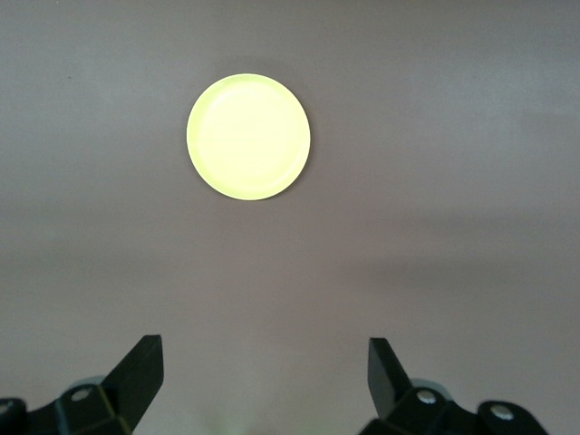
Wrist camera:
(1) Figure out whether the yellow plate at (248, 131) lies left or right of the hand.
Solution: left
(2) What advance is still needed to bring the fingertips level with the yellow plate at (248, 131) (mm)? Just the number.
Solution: 394
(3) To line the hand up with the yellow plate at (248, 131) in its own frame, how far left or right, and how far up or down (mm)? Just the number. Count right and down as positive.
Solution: -52, -149
